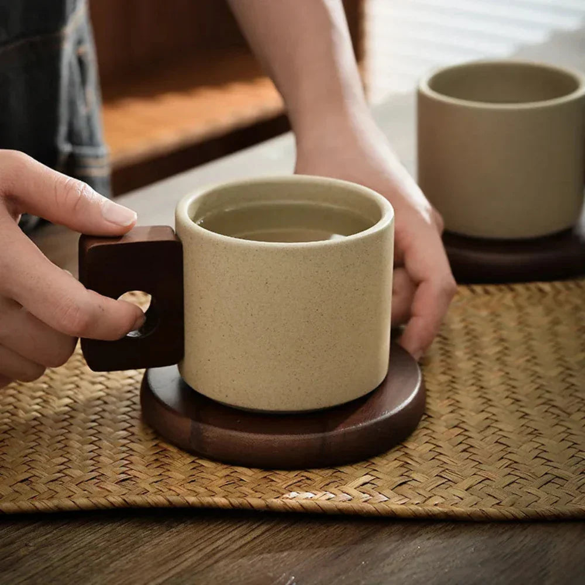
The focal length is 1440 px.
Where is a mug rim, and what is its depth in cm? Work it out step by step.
Location: (284, 179)
Opposite edges: (175, 211), (392, 209)
Apparent size = sqrt((392 - 175)^2 + (211 - 209)^2) = 217 px
Physical size ≈ 8.6 cm
Distance = focal length * physical size / apparent size = 1440 * 8.6 / 217 = 57.1 cm
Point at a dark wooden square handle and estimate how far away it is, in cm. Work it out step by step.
Location: (141, 274)
Opposite edges: (134, 228), (142, 367)
Apparent size = sqrt((142 - 134)^2 + (367 - 228)^2) = 139 px
Physical size ≈ 5.4 cm
Distance = focal length * physical size / apparent size = 1440 * 5.4 / 139 = 55.9 cm
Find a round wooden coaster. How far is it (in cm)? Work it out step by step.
Location: (285, 430)
Opposite edges: (150, 423), (419, 419)
Apparent size = sqrt((419 - 150)^2 + (423 - 419)^2) = 269 px
Physical size ≈ 10.6 cm
Distance = focal length * physical size / apparent size = 1440 * 10.6 / 269 = 56.7 cm
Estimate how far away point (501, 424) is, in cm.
59.1
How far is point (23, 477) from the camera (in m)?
0.559
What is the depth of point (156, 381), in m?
0.598
